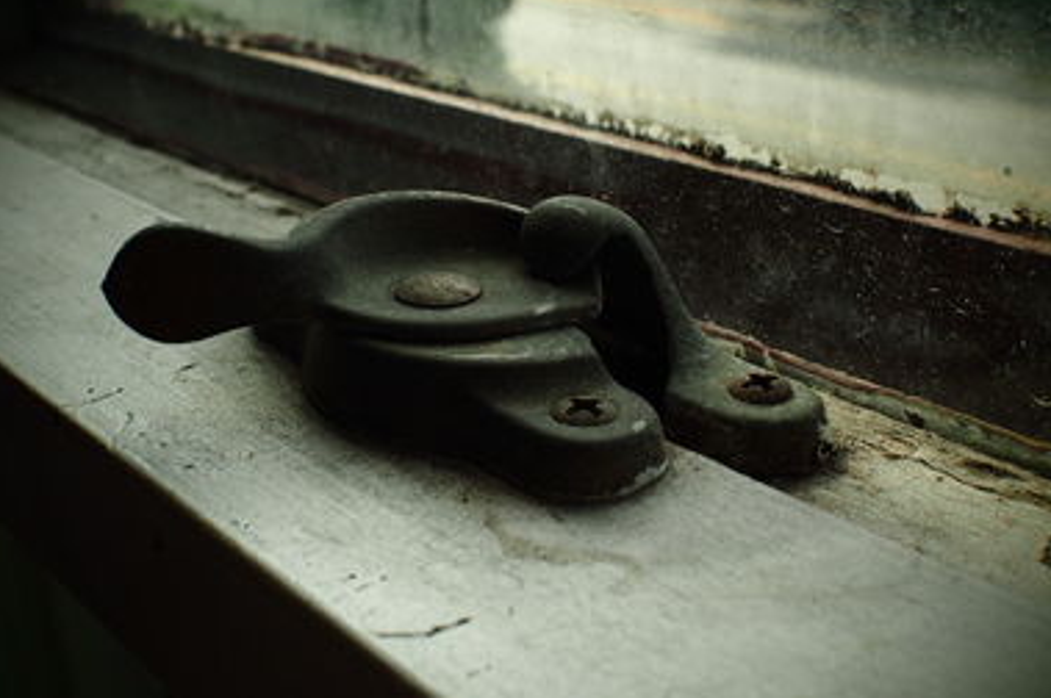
What's the camera's distance to the rusty screw at (436,289)? Reply in plain English.
Maybe 0.179 m.
What's the camera's distance to the black metal latch at (481,336)? Reply in plain English.
Maybe 0.172 m.
What's the camera's distance to the surface at (112,458)? Reply in plain English.
Maybe 0.177 m.
What's the camera's distance to the surface at (417,247)? Reply in plain English.
Maybe 0.190 m.
What's the camera's distance to the surface at (461,577)? Reply in plain English.
Maybe 0.156 m.
What's the camera's distance to the surface at (522,67)? Reply in plain English.
Maybe 0.228 m.
In the actual world, the black metal latch at (481,336) is how far from the rusty screw at (436,289)? Reply in plain English.
Around 0.010 m, point to point.
